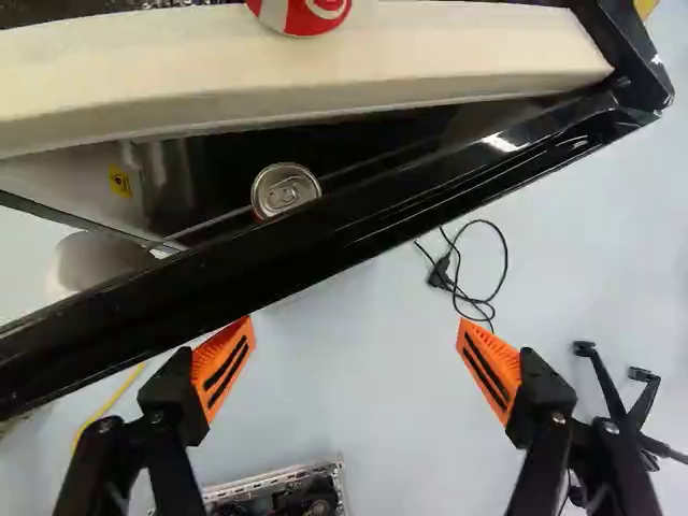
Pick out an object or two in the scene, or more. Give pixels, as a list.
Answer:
- red-and-white can (302, 12)
- drink can (285, 190)

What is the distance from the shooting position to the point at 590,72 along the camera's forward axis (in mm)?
170

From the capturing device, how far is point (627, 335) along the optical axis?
114.1 cm

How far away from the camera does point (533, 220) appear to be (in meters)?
1.111

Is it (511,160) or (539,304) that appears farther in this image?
(539,304)

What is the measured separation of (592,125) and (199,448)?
3.620ft

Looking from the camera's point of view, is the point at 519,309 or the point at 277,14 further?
the point at 519,309

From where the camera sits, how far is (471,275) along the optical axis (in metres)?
1.037

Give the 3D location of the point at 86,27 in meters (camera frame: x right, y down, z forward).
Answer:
(-0.135, -0.122, 0.120)

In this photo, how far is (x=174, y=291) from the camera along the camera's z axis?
5.30 inches

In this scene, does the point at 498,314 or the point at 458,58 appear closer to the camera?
the point at 458,58

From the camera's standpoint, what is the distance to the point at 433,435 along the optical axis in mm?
939

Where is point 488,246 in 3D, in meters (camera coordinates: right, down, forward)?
(0.558, -0.092, 1.063)

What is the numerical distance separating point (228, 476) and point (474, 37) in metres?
1.110

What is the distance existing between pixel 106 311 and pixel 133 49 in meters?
0.132

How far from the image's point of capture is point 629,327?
114.7 centimetres

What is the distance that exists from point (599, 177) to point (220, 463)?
1.929 m

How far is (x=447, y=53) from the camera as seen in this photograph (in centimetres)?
15.1
